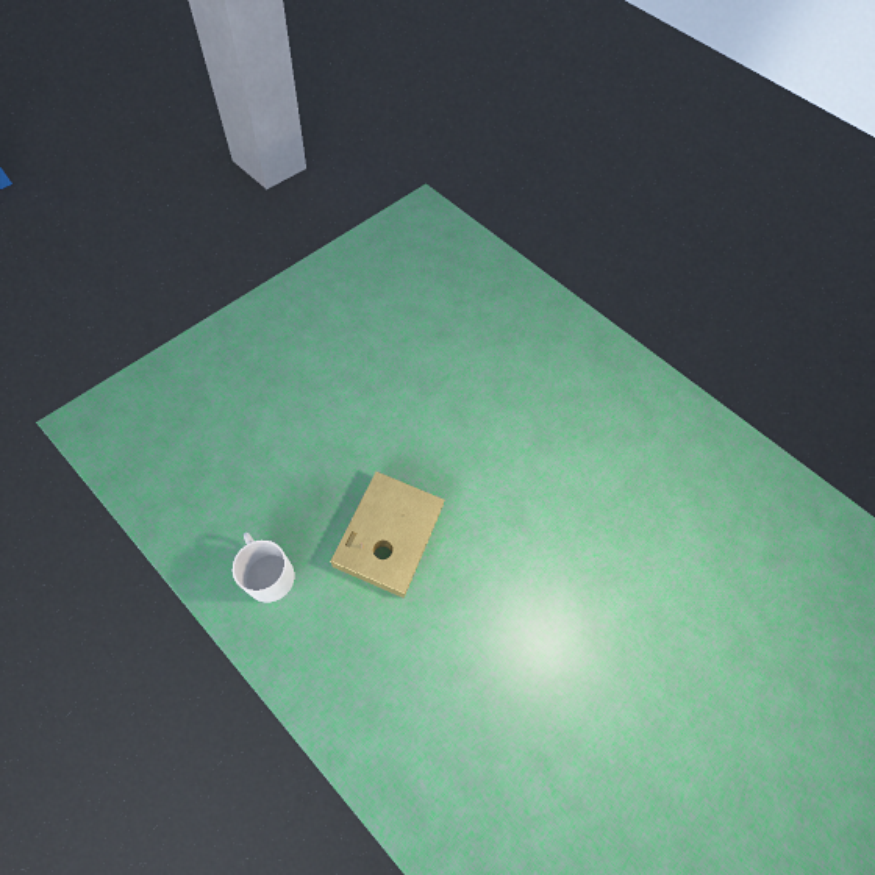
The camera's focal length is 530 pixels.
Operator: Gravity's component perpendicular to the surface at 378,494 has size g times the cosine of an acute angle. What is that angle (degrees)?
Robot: 0°
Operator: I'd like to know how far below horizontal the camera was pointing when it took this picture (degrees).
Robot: 63°
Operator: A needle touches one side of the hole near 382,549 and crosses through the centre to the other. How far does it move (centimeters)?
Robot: 3.9 centimeters
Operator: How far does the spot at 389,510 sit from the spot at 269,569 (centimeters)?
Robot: 25.8 centimeters
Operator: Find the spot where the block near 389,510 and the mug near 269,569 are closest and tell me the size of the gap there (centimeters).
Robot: 7.4 centimeters
